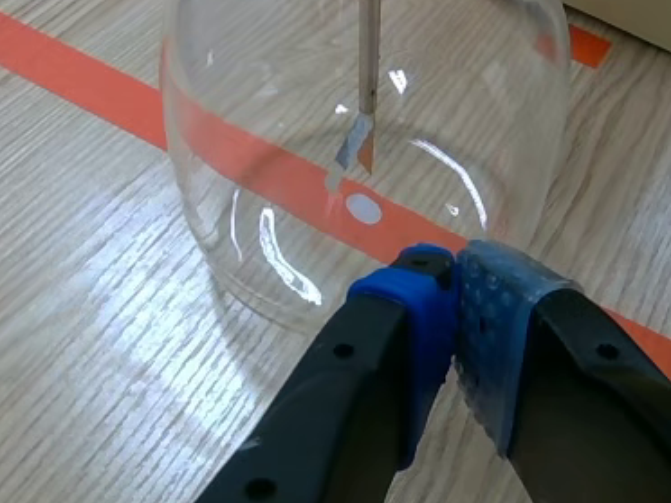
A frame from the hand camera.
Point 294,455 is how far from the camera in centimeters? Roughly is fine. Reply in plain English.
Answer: Looks like 7 cm.
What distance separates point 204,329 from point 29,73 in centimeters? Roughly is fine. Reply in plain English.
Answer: That's roughly 12 cm.
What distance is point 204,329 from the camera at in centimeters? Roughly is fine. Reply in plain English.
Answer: That's 19 cm.
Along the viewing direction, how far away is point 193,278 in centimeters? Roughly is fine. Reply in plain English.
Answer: 19 cm.
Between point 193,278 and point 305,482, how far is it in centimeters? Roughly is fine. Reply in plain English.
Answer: They're about 13 cm apart.
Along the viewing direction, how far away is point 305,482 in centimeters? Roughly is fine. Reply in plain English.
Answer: Depth: 7 cm.
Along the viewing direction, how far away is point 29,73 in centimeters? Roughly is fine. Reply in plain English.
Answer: 24 cm or so.
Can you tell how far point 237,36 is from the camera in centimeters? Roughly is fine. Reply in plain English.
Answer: About 13 cm from the camera.
